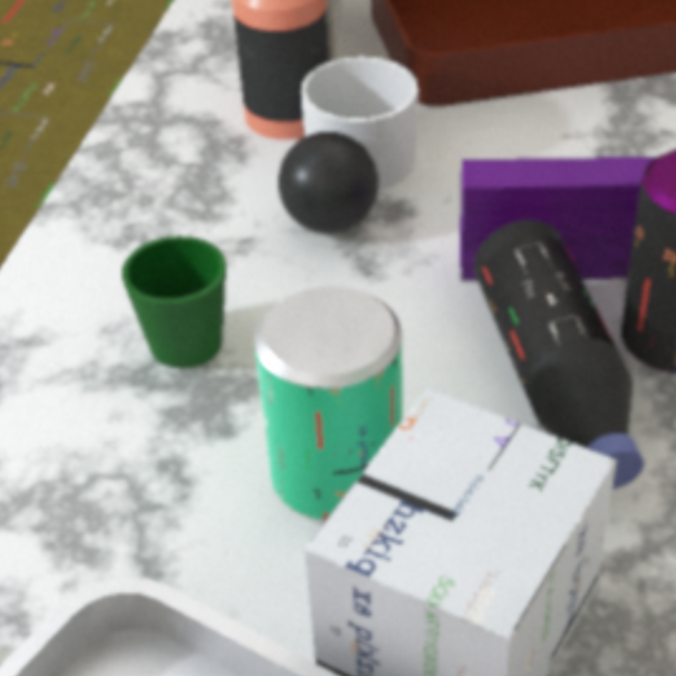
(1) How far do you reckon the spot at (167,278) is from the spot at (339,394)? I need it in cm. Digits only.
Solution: 21.2
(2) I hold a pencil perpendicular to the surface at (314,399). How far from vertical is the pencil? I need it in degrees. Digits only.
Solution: 90
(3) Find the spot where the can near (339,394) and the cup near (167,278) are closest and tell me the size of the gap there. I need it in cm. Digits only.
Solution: 7.7
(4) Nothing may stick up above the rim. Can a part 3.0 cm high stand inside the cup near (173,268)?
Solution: yep
